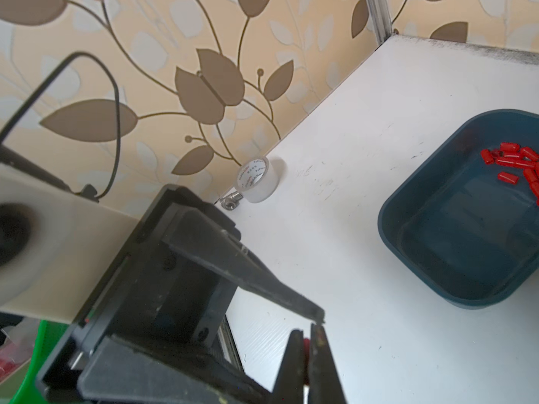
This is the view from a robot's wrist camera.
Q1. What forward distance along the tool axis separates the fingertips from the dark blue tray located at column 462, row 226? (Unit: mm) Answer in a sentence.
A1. It's 242mm.

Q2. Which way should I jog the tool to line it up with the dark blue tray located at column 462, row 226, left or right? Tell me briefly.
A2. Right, judging by the image.

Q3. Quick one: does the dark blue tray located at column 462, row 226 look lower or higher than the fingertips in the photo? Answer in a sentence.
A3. The dark blue tray located at column 462, row 226 is higher in the photo.

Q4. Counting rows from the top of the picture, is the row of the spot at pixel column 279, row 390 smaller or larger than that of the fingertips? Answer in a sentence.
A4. The row number is larger for the spot at pixel column 279, row 390.

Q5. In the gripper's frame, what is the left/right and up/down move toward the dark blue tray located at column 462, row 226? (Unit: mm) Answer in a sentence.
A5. It's 220mm right and 103mm down in the gripper's frame.

